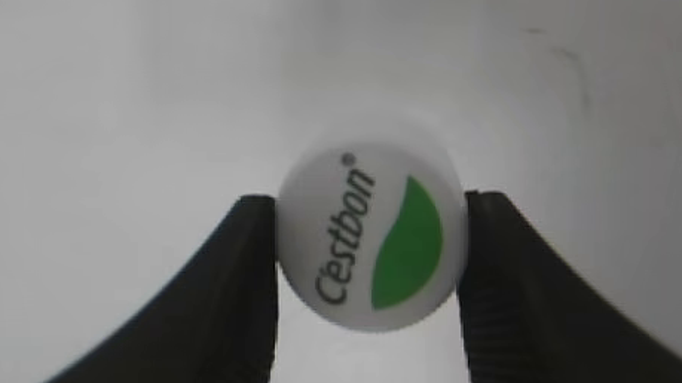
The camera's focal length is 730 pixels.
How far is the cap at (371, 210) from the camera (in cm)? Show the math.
Actual size ≈ 2.9 cm
Edge pixels: (369, 138), (375, 331)
Apparent size = √((375 − 369)² + (331 − 138)²) = 193 px
Depth = focal length × actual size ÷ apparent size = 730 × 2.9 ÷ 193 = 11.0 cm
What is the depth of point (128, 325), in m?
0.082
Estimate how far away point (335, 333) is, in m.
0.185
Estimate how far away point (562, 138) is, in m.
0.171
